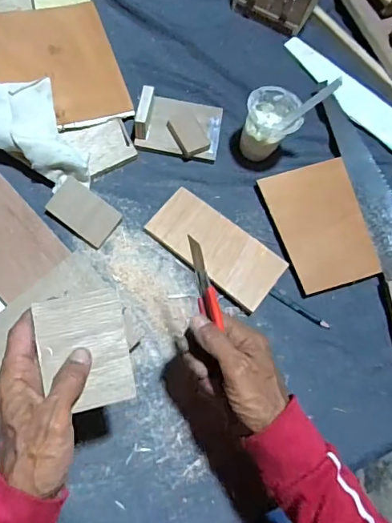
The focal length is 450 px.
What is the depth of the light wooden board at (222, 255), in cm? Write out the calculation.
Edges: (163, 205), (270, 290)
True size ≈ 17.5 cm
Size in pixels = √((270 - 163)² + (290 - 205)²) = 137 px
Distance from the camera = focal length · true size / size in pixels = 450 · 17.5 / 137 = 57.5 cm
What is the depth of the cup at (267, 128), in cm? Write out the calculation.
Edges: (264, 86), (264, 160)
True size ≈ 10.0 cm
Size in pixels = 160 - 86 = 74 px
Distance from the camera = focal length · true size / size in pixels = 450 · 10.0 / 74 = 60.8 cm
